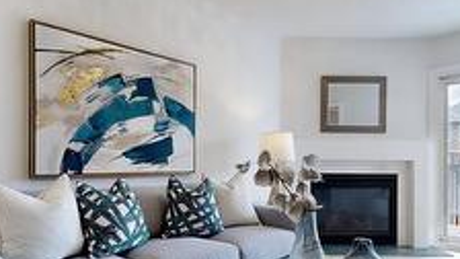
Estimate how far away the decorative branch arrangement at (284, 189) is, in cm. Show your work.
Endpoints: (262, 150), (318, 209)
Real size ~ 30.5 cm
Size in pixels = sqrt((318 - 262)**2 + (209 - 150)**2) = 81 px
Focal length ~ 390 px
Depth = focal length * real size / size in pixels = 390 * 30.5 / 81 = 146.9 cm
